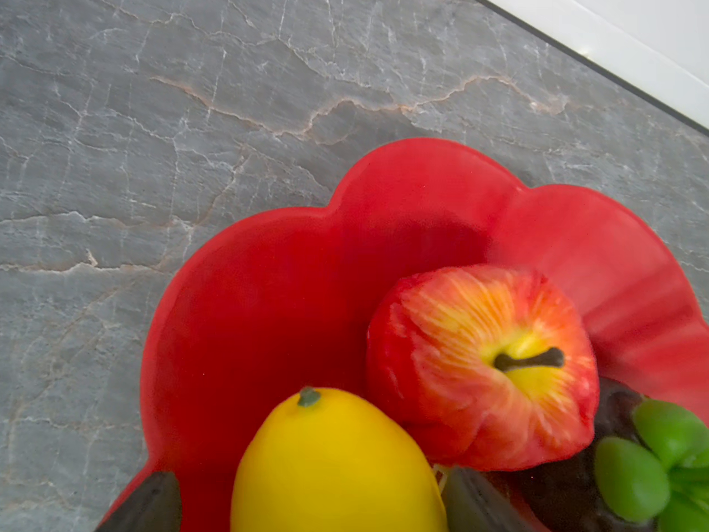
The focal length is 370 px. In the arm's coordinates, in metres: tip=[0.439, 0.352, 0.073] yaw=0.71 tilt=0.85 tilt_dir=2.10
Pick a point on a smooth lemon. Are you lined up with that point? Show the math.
Smooth lemon: at (339, 530)
Spot straight below the gripper: (306, 486)
Error right in the image ≈ 0.005 m
Error up in the image ≈ -0.007 m
Image right, in the arm's axes = (cos(yaw), sin(yaw)) = (cos(0.71), sin(0.71)) = (0.758, 0.652)
Image up, in the arm's axes = (-sin(yaw), cos(yaw)) = (-0.652, 0.758)
Move = error right × image right + error up × image up = 0.005 × (0.758, 0.652) + (-0.007) × (-0.652, 0.758) = (0.008, -0.002) m
New position = tip + move = (0.439, 0.352) + (0.008, -0.002) = (0.447, 0.350) m
Length of the move = √(0.008² + (-0.002)²) = 0.008 m
Lined up (within 0.02 m)? 0.008 < 0.02, so yes
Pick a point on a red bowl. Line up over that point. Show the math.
Red bowl: at (265, 310)
Spot straight below the gripper: (306, 486)
Error right in the image ≈ -0.011 m
Error up in the image ≈ 0.049 m
Image right, in the arm's axes = (cos(yaw), sin(yaw)) = (cos(0.71), sin(0.71)) = (0.758, 0.652)
Image up, in the arm's axes = (-sin(yaw), cos(yaw)) = (-0.652, 0.758)
Move = error right × image right + error up × image up = -0.011 × (0.758, 0.652) + 0.049 × (-0.652, 0.758) = (-0.040, 0.030) m
New position = tip + move = (0.439, 0.352) + (-0.040, 0.030) = (0.399, 0.382) m
Length of the move = √((-0.040)² + 0.030²) = 0.050 m
Lined up before moving (within 0.02 m)? 0.050 ≥ 0.02, so no
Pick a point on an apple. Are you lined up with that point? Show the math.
Apple: at (479, 349)
Spot straight below the gripper: (306, 486)
Error right in the image ≈ 0.048 m
Error up in the image ≈ 0.033 m
Image right, in the arm's axes = (cos(yaw), sin(yaw)) = (cos(0.71), sin(0.71)) = (0.758, 0.652)
Image up, in the arm's axes = (-sin(yaw), cos(yaw)) = (-0.652, 0.758)
Move = error right × image right + error up × image up = 0.048 × (0.758, 0.652) + 0.033 × (-0.652, 0.758) = (0.015, 0.056) m
New position = tip + move = (0.439, 0.352) + (0.015, 0.056) = (0.454, 0.408) m
Length of the move = √(0.015² + 0.056²) = 0.058 m
Lined up (within 0.02 m)? 0.058 ≥ 0.02, so no
